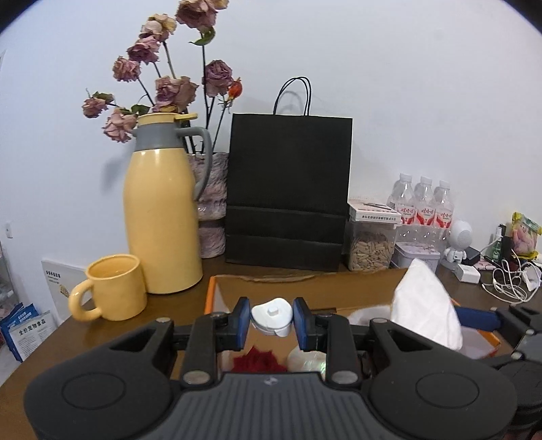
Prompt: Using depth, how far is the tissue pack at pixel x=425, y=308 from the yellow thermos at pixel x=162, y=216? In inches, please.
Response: 14.7

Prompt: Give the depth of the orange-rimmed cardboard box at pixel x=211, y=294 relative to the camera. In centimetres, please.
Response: 29.5

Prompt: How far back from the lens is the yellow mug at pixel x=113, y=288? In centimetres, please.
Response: 30.9

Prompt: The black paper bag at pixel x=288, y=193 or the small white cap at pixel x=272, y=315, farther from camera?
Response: black paper bag

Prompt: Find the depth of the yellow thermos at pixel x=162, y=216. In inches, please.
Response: 14.8

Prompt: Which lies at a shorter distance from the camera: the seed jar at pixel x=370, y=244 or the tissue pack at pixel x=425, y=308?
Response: tissue pack

